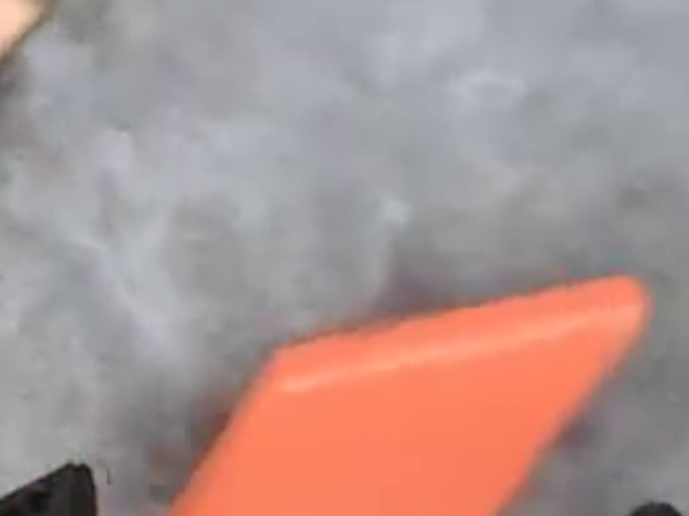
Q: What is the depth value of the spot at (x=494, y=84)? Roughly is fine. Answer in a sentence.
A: The spot at (x=494, y=84) lies at roughly 12 cm from the camera.
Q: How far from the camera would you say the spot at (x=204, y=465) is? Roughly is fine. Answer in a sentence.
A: Looking through the camera, the spot at (x=204, y=465) is about 12 cm away.
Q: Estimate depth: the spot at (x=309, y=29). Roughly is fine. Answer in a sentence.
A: From the look of it, the spot at (x=309, y=29) is 11 cm from the camera.
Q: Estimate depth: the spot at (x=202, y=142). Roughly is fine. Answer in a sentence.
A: The spot at (x=202, y=142) sits 12 cm from the camera.
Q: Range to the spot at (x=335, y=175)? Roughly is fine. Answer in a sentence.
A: From the lens, the spot at (x=335, y=175) is about 12 cm away.
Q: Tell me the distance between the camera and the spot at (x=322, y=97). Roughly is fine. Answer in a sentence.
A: The estimated depth of the spot at (x=322, y=97) from the camera is 12 cm.
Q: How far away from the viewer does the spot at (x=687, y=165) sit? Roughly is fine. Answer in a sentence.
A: The camera sees the spot at (x=687, y=165) at a depth of 12 cm.
